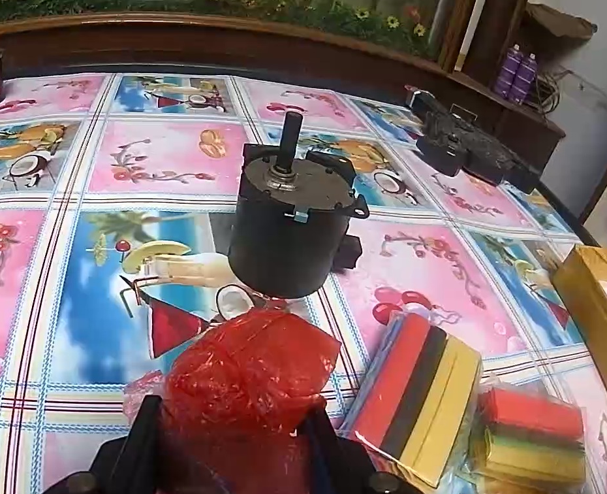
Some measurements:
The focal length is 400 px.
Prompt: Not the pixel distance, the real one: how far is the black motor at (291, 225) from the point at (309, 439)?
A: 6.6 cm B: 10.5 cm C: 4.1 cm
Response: B: 10.5 cm

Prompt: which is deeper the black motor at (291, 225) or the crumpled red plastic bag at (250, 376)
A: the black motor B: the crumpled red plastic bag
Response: A: the black motor

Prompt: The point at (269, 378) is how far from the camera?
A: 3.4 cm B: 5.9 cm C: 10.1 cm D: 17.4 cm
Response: C: 10.1 cm

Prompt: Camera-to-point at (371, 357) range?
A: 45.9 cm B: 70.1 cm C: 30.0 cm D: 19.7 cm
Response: D: 19.7 cm

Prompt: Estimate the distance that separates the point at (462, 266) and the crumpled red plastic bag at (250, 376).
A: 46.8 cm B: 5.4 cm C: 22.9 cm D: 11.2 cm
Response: C: 22.9 cm

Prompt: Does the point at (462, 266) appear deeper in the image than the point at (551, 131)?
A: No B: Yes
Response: A: No

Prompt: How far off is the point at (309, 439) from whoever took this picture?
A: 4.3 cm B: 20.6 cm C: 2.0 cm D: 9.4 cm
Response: D: 9.4 cm

